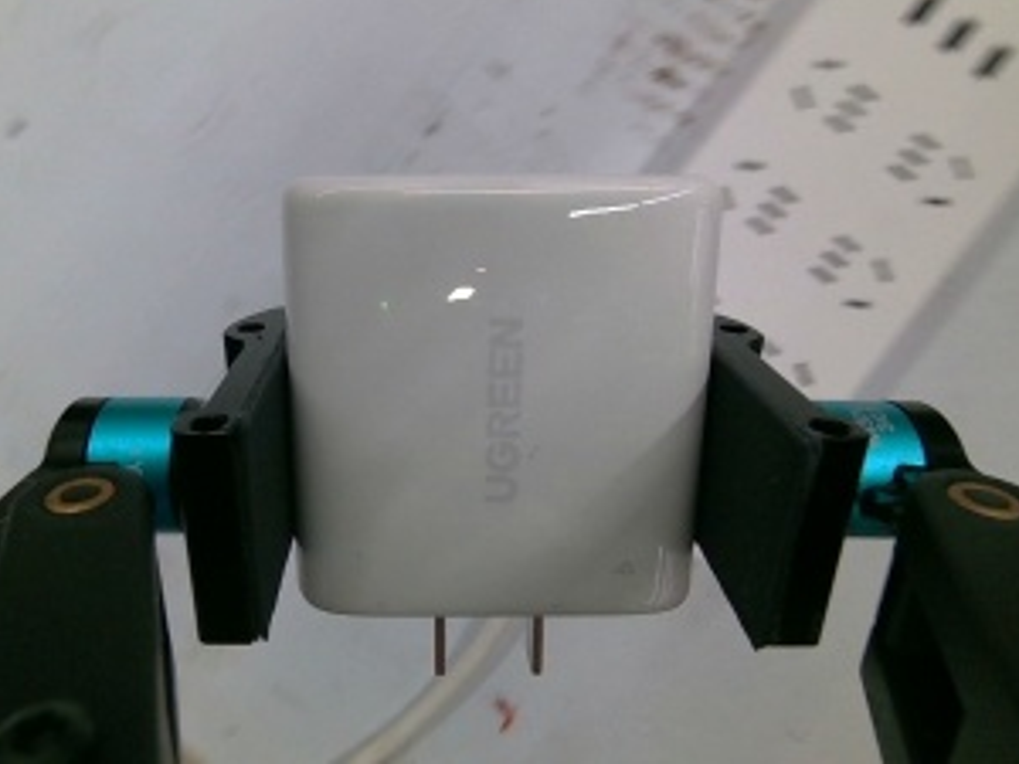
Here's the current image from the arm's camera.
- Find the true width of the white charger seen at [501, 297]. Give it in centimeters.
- about 5.0 centimeters
